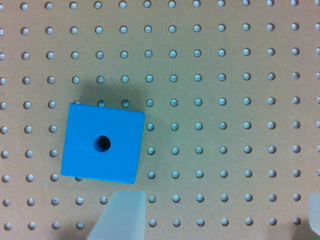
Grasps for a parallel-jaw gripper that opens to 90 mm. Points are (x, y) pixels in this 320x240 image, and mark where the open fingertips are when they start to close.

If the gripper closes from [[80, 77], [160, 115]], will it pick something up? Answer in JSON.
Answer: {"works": false, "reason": "slips"}

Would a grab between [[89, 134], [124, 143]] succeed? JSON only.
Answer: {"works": false, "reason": "too_narrow"}

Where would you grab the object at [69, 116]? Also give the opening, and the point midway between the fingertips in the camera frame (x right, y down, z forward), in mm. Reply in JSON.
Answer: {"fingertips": [[62, 135], [149, 146]], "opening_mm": 90, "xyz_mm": [-56, 23, 315]}

